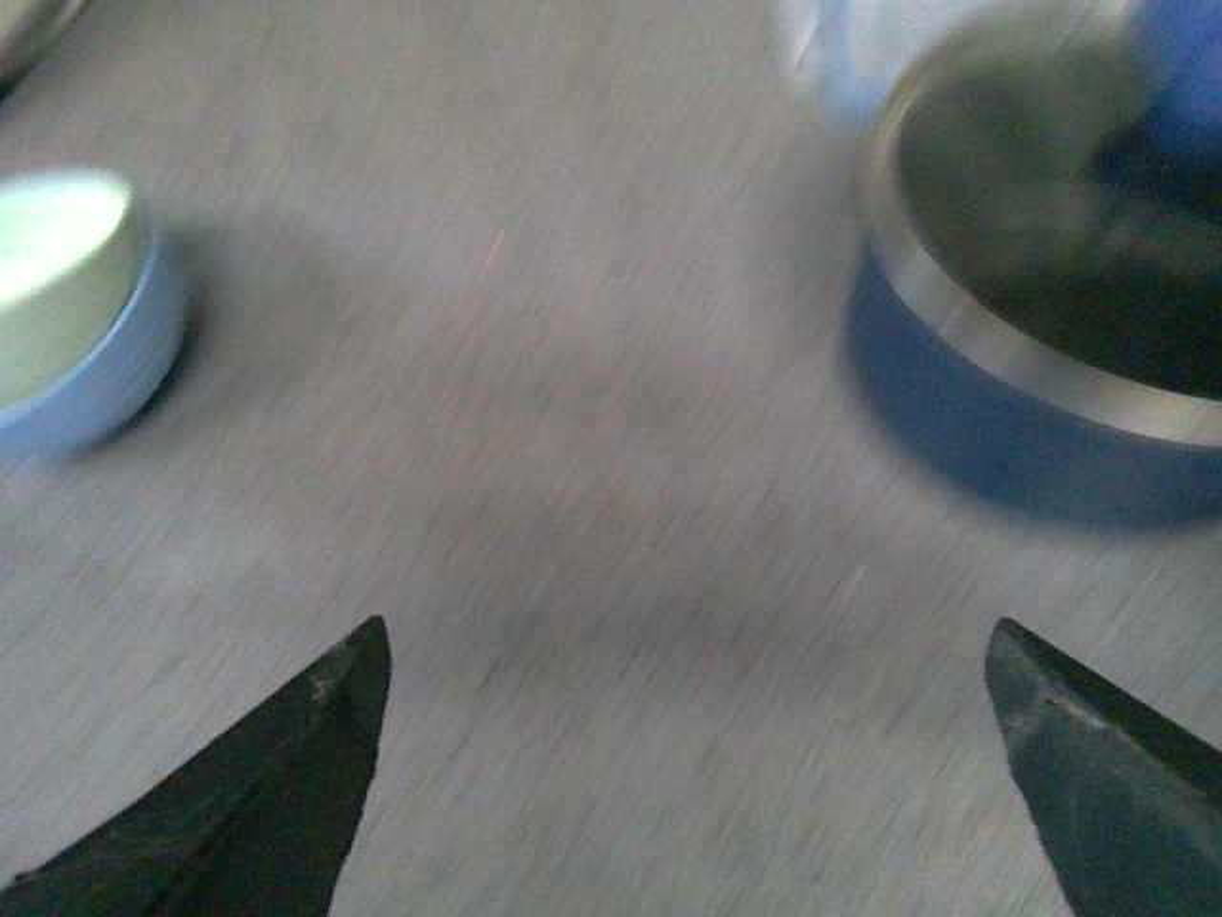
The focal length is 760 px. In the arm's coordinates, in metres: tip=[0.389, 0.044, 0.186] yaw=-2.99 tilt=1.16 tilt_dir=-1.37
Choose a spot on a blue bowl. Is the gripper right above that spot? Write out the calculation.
Blue bowl: pixel (69, 415)
Spot straight below the gripper: (695, 855)
Offset right in the image ~ -0.232 m
Offset up in the image ~ 0.145 m
Image right, in the arm's axes = (cos(yaw), sin(yaw)) = (cos(-2.99), sin(-2.99)) = (-0.989, -0.151)
Image up, in the arm's axes = (-sin(yaw), cos(yaw)) = (0.151, -0.989)
Move = offset right * image right + offset up * image up = -0.232 * (-0.989, -0.151) + 0.145 * (0.151, -0.989) = (0.251, -0.108) m
New position = tip + move = (0.389, 0.044) + (0.251, -0.108) = (0.640, -0.064) m
Length of the move = sqrt(0.251**2 + (-0.108)**2) = 0.273 m
Lined up (within 0.02 m)? 0.273 >= 0.02, so no
